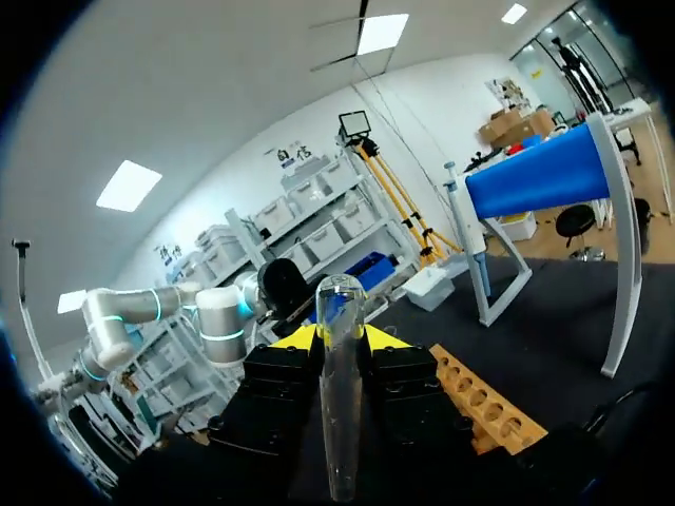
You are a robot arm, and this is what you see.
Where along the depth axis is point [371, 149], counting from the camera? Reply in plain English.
That's 189 centimetres.
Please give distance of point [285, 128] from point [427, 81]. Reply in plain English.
Straight line: 224 centimetres.
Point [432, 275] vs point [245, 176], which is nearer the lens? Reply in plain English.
Point [432, 275] is closest.
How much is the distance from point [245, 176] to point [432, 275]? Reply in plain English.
approx 240 centimetres
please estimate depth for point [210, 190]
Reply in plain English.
Estimated at 230 centimetres.
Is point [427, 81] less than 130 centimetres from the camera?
no
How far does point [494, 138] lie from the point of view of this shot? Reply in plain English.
229 centimetres from the camera.
